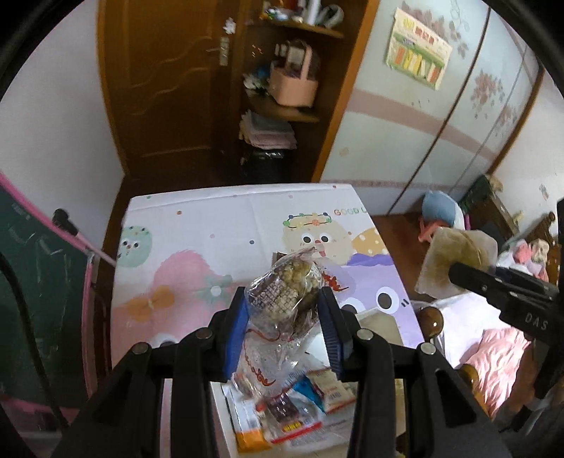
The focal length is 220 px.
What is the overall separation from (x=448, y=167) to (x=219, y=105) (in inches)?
68.30

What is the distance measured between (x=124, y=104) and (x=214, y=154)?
2.587 ft

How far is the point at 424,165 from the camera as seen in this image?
1172 mm

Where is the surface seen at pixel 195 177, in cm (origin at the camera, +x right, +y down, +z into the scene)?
(-61.3, -44.1, 143.7)

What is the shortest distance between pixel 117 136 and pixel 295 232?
1446mm

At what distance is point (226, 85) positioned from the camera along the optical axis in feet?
3.46

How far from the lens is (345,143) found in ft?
3.02

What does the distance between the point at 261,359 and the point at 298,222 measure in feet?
1.34

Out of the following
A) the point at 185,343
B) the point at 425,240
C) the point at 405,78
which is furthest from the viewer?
the point at 425,240

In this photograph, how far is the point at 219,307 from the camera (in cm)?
37.5

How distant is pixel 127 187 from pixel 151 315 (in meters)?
1.41

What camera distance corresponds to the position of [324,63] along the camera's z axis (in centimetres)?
69.3

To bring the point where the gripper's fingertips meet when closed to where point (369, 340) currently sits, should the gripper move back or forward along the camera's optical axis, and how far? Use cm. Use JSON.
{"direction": "back", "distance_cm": 6.0}

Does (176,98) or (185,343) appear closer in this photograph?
(185,343)

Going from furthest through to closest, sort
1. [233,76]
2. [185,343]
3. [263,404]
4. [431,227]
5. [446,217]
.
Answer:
[431,227] > [446,217] > [233,76] > [263,404] > [185,343]

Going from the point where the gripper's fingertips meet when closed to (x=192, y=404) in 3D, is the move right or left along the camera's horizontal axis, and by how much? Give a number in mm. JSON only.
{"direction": "left", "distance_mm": 24}

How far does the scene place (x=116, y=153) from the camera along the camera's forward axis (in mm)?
1120

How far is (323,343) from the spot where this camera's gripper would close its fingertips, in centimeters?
29.2

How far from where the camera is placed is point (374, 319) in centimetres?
36.4

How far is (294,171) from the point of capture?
1213mm

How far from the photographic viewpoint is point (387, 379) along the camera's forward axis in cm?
5.0

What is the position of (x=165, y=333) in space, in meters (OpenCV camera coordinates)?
(-0.209, 0.172, 0.326)

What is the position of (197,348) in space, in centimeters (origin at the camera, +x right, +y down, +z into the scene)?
(-3.0, 3.9, 6.7)

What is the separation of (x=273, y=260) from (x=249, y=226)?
4.01 inches

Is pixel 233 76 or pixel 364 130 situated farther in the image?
pixel 233 76

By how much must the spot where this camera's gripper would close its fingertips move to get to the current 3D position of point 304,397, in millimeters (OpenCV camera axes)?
(37, 206, 133)

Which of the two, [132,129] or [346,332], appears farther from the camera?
[132,129]
